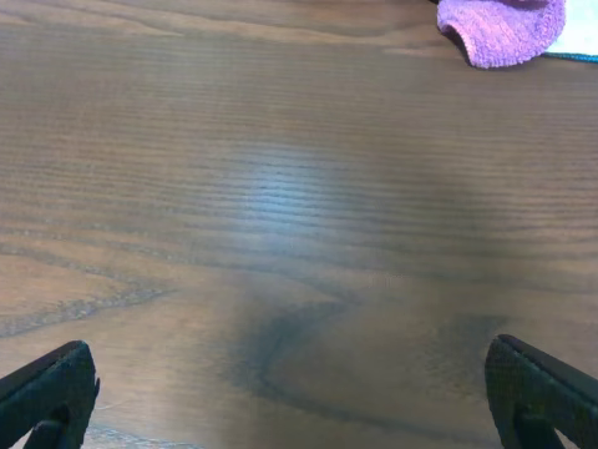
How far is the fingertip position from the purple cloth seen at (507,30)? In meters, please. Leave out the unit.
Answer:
0.272
